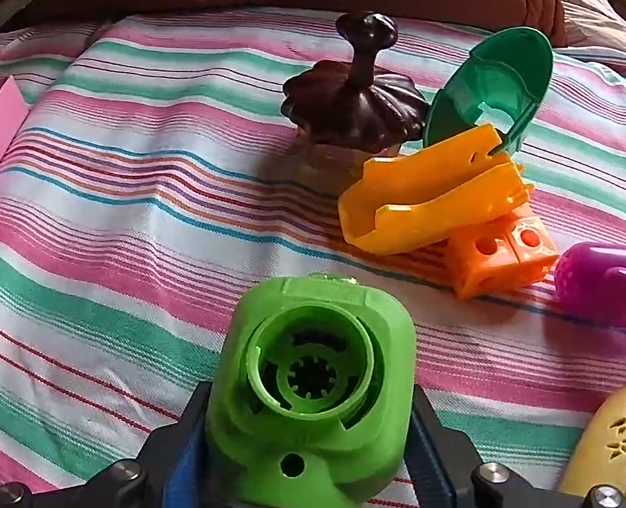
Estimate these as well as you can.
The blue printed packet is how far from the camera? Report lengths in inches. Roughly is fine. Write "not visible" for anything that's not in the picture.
not visible
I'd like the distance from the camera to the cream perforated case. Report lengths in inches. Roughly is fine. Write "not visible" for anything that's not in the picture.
About 3 inches.
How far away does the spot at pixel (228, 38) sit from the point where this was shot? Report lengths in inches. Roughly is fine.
About 10 inches.
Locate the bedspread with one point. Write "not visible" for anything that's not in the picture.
(65, 246)
